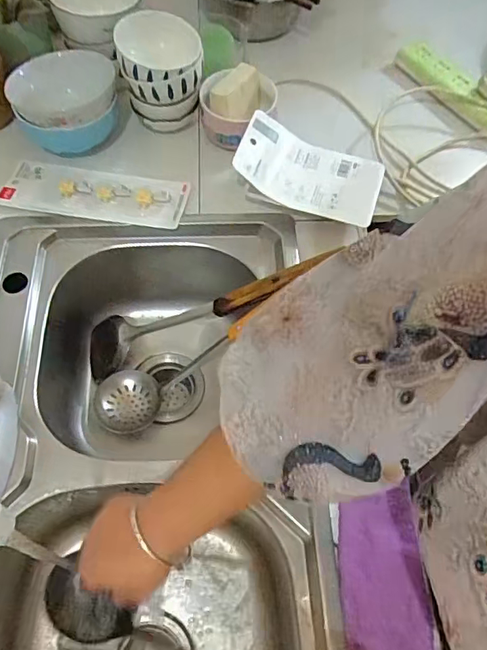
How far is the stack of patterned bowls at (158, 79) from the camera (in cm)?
68.5
